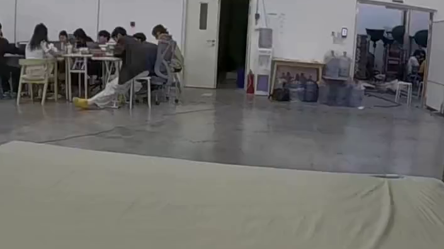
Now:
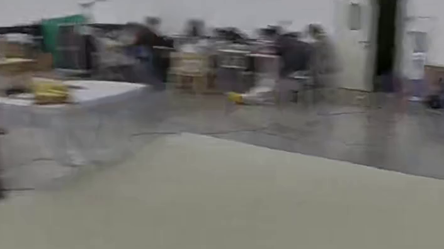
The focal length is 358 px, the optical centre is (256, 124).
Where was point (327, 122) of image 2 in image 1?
[173, 122]
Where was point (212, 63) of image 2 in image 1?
[58, 69]
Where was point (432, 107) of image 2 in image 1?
[278, 100]
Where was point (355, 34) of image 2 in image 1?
[203, 34]
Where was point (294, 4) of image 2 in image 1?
[142, 6]
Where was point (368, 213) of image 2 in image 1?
[174, 205]
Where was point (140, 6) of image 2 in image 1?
out of view
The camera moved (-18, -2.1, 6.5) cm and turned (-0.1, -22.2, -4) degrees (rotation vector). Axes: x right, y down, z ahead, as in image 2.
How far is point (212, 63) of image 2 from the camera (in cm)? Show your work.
Match in image 1: (58, 69)
Lens distortion: too large to triangulate
Depth: about 603.6 cm
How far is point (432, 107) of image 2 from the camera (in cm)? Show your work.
Match in image 1: (278, 100)
Lens distortion: too large to triangulate
Depth: about 584.5 cm
